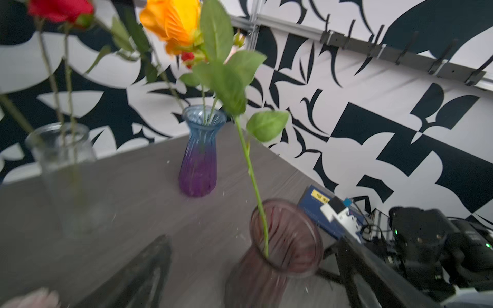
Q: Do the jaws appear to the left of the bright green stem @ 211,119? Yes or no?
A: No
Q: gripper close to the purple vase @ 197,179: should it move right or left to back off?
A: Right
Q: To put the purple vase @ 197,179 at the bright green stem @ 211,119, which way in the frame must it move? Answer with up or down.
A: Up
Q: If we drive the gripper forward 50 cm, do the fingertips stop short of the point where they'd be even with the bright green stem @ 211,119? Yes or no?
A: No
